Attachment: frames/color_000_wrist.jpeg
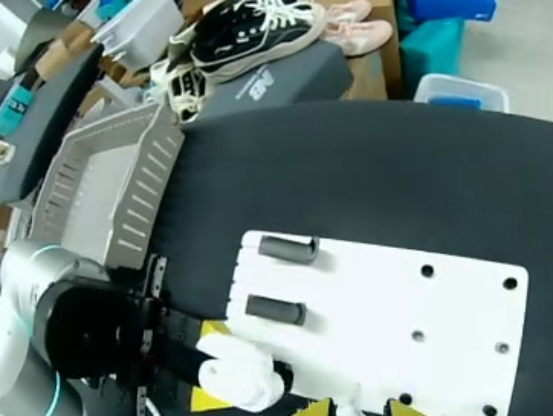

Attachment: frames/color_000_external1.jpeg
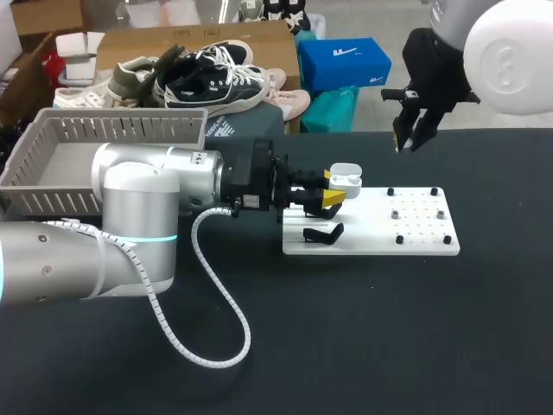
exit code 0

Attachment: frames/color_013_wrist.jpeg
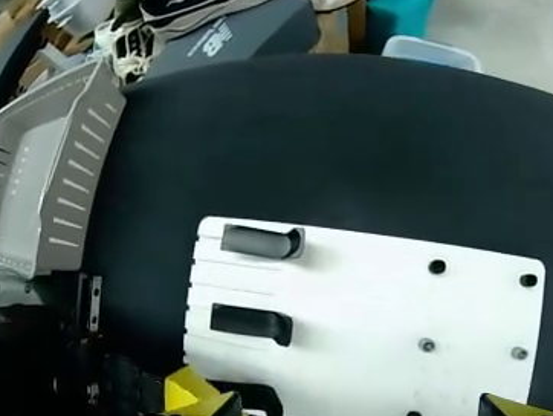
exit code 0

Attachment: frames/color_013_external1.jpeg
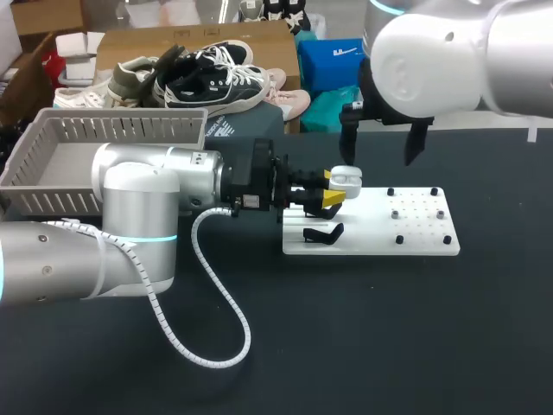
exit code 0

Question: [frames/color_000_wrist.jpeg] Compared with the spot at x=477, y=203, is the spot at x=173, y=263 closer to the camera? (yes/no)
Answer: No

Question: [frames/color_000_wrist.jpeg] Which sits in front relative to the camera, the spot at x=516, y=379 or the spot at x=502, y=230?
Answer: The spot at x=516, y=379

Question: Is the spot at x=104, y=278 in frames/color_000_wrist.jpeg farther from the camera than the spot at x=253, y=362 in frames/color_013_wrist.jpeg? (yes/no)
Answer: Yes

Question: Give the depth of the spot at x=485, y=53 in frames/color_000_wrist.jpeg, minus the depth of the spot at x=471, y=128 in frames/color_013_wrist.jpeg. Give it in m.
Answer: 0.952 metres

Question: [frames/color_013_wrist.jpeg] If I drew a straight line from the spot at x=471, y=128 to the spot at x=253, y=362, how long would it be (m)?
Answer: Approx. 0.280 metres

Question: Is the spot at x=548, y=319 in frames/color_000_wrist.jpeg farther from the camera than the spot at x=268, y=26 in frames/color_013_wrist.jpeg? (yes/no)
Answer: No

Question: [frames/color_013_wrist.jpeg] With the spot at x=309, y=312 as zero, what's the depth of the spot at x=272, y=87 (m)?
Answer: Approx. 0.080 metres

